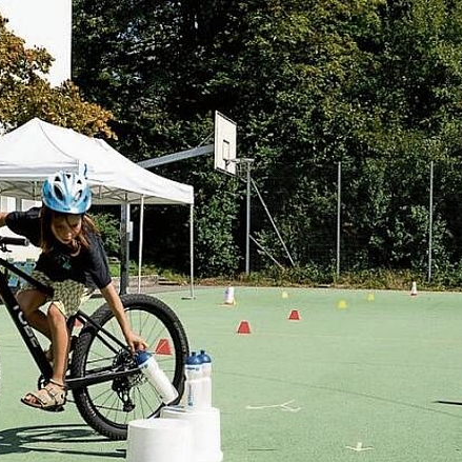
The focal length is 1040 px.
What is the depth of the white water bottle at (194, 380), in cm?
496.5
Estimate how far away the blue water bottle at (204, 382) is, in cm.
500.8
